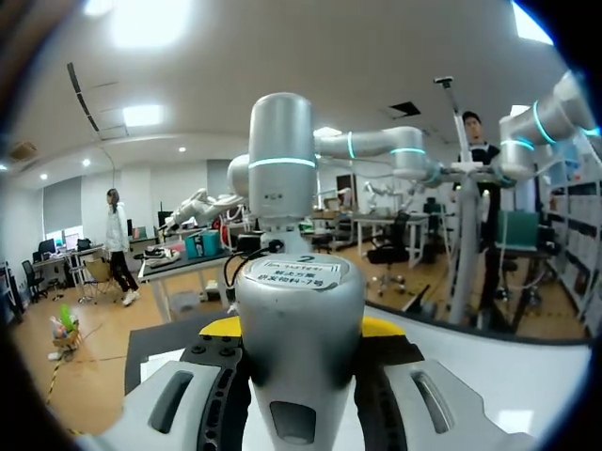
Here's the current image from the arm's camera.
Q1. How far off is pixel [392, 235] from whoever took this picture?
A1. around 227.7 cm

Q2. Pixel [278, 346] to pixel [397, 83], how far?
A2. around 296.6 cm

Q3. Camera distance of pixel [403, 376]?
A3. around 4.7 cm

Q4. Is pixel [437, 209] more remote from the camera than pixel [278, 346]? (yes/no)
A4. yes

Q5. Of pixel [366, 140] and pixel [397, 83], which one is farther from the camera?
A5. pixel [397, 83]

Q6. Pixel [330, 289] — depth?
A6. around 6.2 cm

